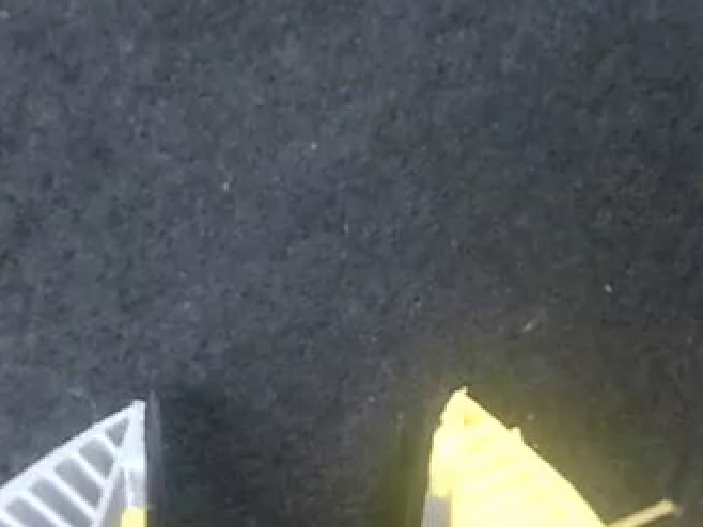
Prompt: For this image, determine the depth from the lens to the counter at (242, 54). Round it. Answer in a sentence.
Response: I'd say 16 cm.

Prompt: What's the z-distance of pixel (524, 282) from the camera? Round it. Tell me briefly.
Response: 16 cm from the camera.

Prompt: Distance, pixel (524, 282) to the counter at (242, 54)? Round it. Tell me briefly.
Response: Just about 6 cm.

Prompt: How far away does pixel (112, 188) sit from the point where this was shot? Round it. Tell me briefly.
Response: About 15 cm.

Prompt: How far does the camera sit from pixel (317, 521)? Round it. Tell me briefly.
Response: About 15 cm.

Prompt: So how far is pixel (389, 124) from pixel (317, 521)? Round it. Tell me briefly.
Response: 6 cm

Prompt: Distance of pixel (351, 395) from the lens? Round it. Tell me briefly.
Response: Close to 15 cm.

